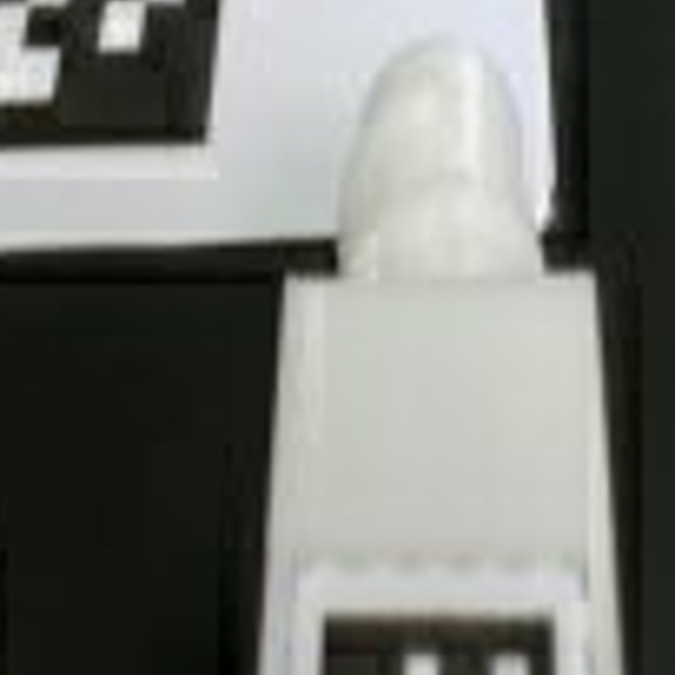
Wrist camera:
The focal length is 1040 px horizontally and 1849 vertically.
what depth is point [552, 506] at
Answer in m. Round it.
0.09 metres

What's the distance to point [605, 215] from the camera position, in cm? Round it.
14 centimetres

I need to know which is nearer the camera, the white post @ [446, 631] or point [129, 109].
the white post @ [446, 631]

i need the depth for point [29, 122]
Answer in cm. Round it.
16 centimetres

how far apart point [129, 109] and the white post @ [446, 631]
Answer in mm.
88 millimetres

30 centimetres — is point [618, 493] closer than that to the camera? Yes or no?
yes

